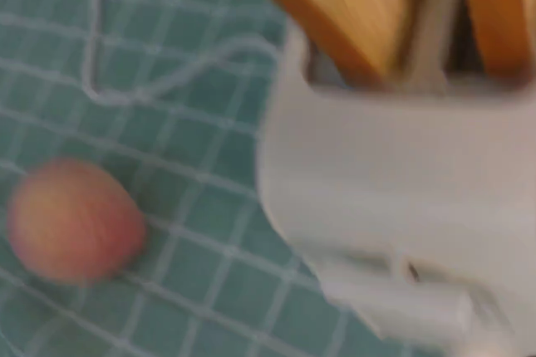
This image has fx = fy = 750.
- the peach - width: 8.6 cm
